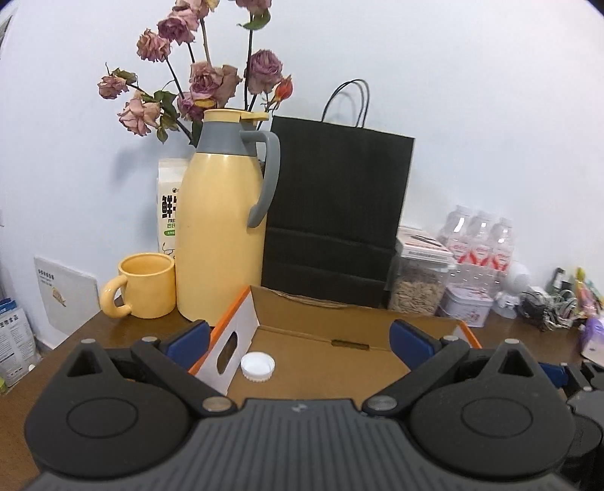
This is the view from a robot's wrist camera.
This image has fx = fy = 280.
**Question:** The point at (285, 446) is how far from the point at (342, 368)?
a) 23 cm b) 34 cm c) 16 cm d) 11 cm
**Answer:** b

**Question:** What depth does the camera see the point at (433, 406) at?
a) 4 cm b) 8 cm c) 5 cm
**Answer:** c

**Question:** Can you tell how far the point at (268, 195) is from the camera?
a) 34 cm b) 166 cm c) 76 cm d) 16 cm
**Answer:** a

**Question:** How much distance separates the camera from the point at (142, 229)?
a) 33 cm b) 67 cm c) 134 cm d) 16 cm
**Answer:** b

**Question:** Compute the depth of the point at (472, 277) in camera coordinates.
a) 55 cm b) 98 cm c) 173 cm
**Answer:** a

**Question:** Now determine: the point at (285, 446) or the point at (307, 153), which is farther from the camera?
a) the point at (285, 446) b) the point at (307, 153)
**Answer:** b

